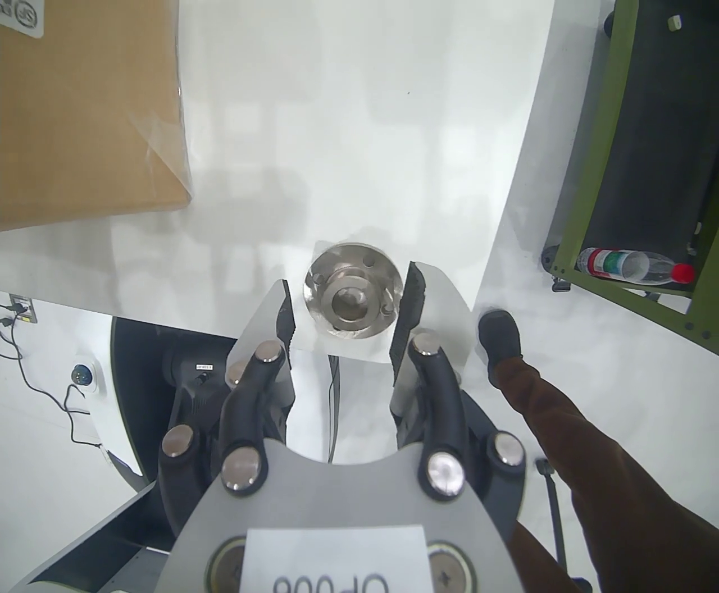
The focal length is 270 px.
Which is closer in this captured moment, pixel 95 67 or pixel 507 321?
pixel 95 67

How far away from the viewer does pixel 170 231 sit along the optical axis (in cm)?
16.1

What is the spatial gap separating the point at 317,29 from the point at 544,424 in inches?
28.57

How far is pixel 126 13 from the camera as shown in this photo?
0.099 meters

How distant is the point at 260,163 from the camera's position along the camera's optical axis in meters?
0.147

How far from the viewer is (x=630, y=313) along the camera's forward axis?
2.393 feet

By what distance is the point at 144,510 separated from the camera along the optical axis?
0.533 m

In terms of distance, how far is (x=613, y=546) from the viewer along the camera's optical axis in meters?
0.307

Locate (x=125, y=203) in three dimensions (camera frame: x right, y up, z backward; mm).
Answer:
(-99, 38, -116)

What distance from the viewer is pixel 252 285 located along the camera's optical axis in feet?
0.545

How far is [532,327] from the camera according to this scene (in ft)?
2.485

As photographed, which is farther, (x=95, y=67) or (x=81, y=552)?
(x=81, y=552)

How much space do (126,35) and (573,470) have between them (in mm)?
736

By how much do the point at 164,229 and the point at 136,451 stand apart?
70.7 centimetres

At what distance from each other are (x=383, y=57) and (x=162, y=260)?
0.168 metres

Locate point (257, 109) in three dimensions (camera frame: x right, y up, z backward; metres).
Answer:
(-0.048, 0.095, -0.139)
